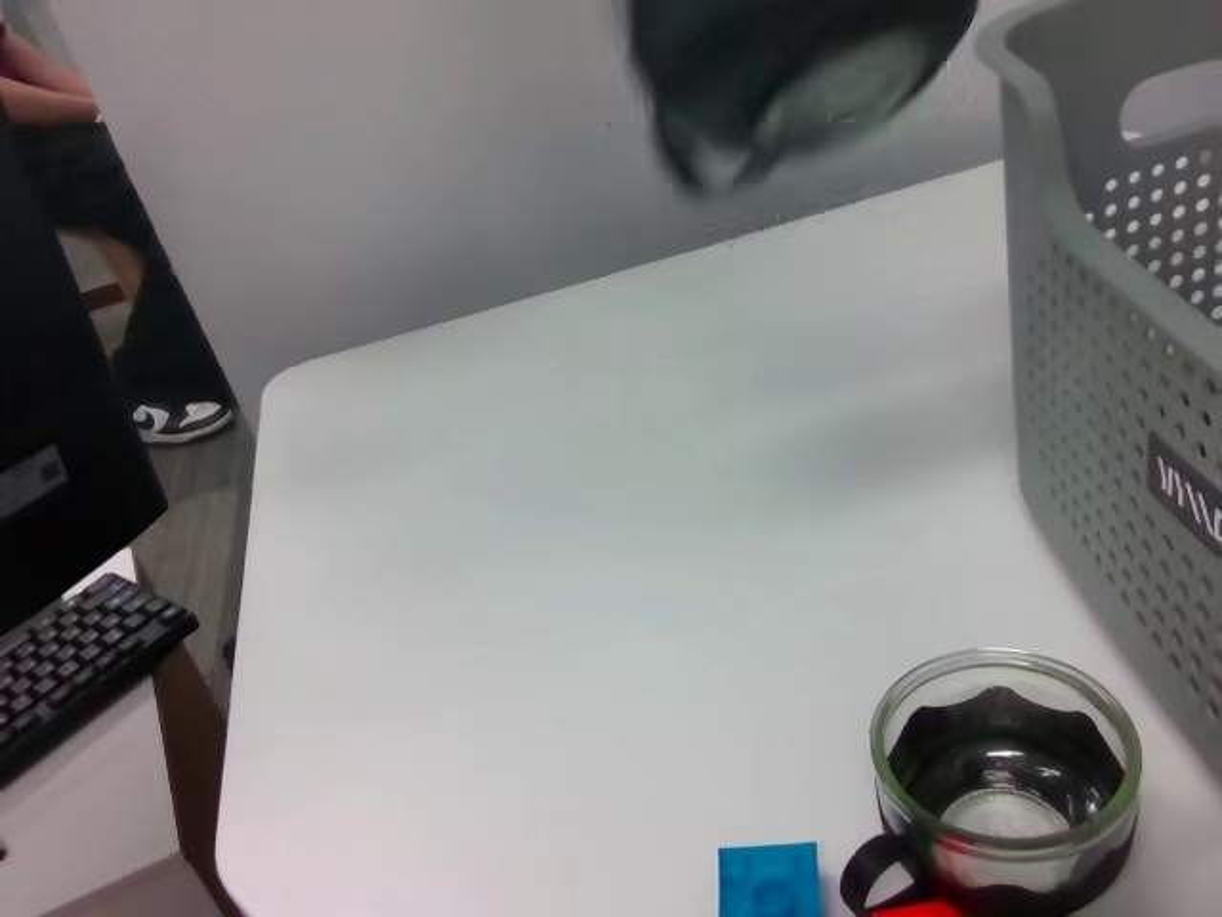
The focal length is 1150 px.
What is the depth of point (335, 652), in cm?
50.7
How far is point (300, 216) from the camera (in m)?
0.751
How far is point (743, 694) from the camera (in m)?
0.440
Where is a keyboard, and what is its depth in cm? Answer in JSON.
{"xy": [86, 648], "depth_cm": 83.3}
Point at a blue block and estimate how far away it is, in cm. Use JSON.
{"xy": [766, 879], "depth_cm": 36.5}
